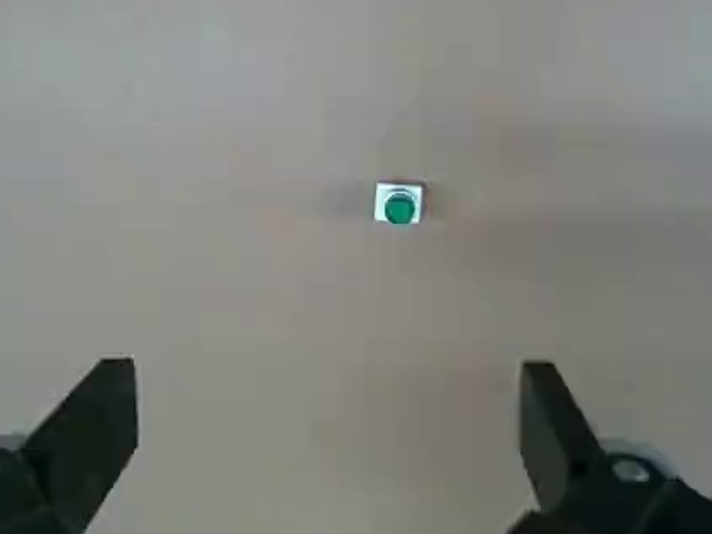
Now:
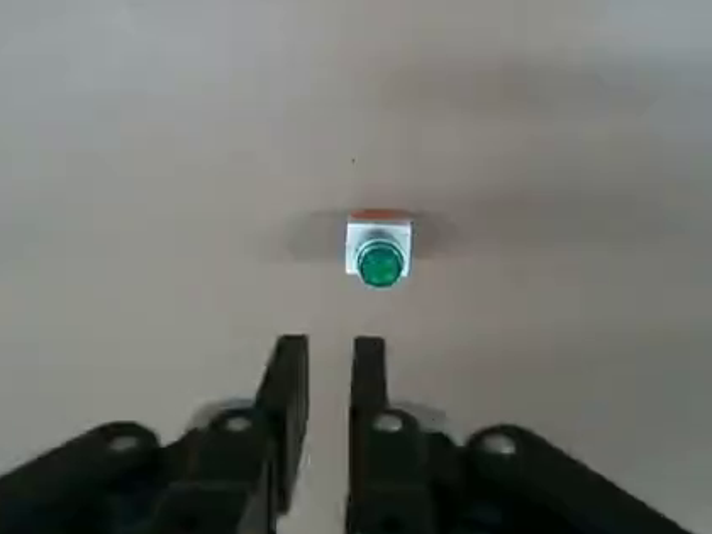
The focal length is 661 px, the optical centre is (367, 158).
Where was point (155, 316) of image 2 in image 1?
[236, 253]
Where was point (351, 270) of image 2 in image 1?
[380, 214]
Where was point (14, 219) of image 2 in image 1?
[141, 179]
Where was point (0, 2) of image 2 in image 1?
[142, 27]
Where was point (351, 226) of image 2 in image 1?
[380, 187]
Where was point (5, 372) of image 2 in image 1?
[128, 290]
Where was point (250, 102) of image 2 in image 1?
[311, 100]
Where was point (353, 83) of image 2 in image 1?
[384, 89]
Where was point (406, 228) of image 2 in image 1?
[418, 187]
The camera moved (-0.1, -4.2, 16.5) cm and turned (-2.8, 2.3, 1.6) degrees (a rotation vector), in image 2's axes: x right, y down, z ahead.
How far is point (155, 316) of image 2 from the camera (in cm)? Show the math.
Same point in image 1: (236, 253)
Lens distortion: small
Without the rotation = (236, 253) rotated by (2.8, -2.3, -1.6) degrees = (211, 225)
Shift in y = 225 - 316 = -91 px
Pixels from centre = 225 - 158 = 67 px
Depth = (focal length · move down - pixels from centre · move ahead) / shift = (661 · (-4.2) - 67 · 16.5) / (-91) = (-2776.2 - 1105.5) / (-91) = -3881.7 / (-91) = 42.7 cm
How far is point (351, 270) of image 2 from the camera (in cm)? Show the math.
Same point in image 1: (380, 214)
Lens distortion: small
Without the rotation = (380, 214) rotated by (2.8, -2.3, -1.6) degrees = (355, 182)
Shift in y = 182 - 270 = -88 px
Pixels from centre = 182 - 158 = 24 px
Depth = (focal length · move down - pixels from centre · move ahead) / shift = (661 · (-4.2) - 24 · 16.5) / (-88) = (-2776.2 - 396) / (-88) = -3172.2 / (-88) = 36.0 cm
